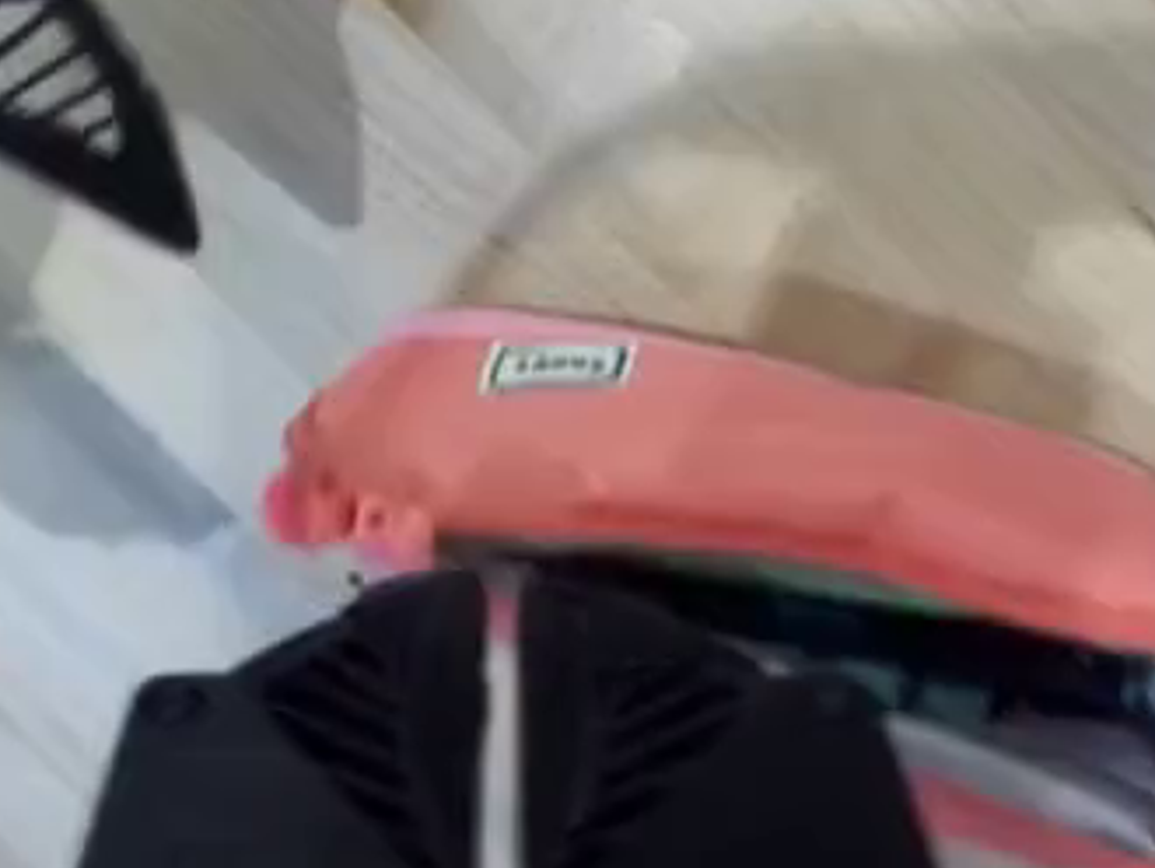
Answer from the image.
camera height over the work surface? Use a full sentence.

The lens's height over the work surface is 13.4 in.

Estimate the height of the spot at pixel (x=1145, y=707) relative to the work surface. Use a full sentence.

Relative to the work surface, the height of the spot at pixel (x=1145, y=707) is 1.6 in.

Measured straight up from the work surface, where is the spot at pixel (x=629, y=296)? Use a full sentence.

Relative to the work surface, the height of the spot at pixel (x=629, y=296) is 0.0 in.

